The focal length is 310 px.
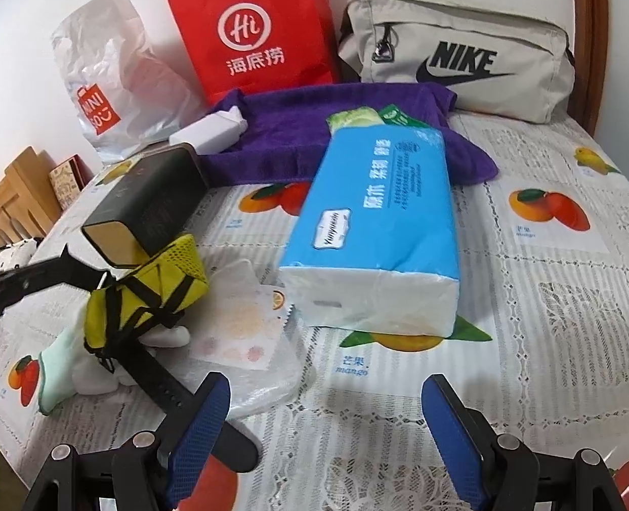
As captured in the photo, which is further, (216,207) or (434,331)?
(216,207)

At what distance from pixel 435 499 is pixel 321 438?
0.220ft

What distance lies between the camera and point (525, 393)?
0.13 m

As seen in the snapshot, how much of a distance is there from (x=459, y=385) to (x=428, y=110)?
0.30 m

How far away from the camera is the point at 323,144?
272mm

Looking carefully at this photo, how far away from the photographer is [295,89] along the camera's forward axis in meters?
0.43

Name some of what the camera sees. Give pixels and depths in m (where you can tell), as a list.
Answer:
- counter (573,306): 0.154 m
- mint-green cloth (59,372)
- blue tissue pack (381,215): 0.156 m
- black band (237,450)

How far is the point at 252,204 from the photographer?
0.964ft

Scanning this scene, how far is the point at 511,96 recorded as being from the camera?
332 millimetres

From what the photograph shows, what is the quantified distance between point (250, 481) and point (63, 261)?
0.20 metres

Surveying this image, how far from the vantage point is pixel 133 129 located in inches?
17.86

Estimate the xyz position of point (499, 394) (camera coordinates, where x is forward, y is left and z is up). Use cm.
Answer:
(13.2, -9.8, -7.1)

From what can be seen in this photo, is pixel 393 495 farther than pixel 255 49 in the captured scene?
No

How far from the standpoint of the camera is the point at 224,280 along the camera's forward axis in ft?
0.74

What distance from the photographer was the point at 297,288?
0.16 meters

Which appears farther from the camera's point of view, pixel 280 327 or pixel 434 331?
pixel 280 327

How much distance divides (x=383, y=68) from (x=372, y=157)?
0.28 m

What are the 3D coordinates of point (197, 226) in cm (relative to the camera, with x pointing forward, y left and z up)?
(29.0, 11.4, 3.1)
